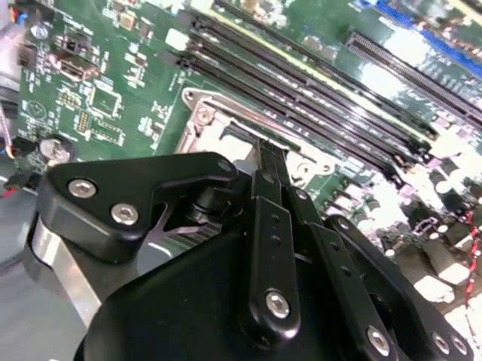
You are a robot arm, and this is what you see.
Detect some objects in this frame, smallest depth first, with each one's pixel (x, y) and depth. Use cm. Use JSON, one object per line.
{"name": "red wire", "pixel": [474, 233], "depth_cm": 16.8}
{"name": "green circuit board", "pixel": [134, 107], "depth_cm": 18.0}

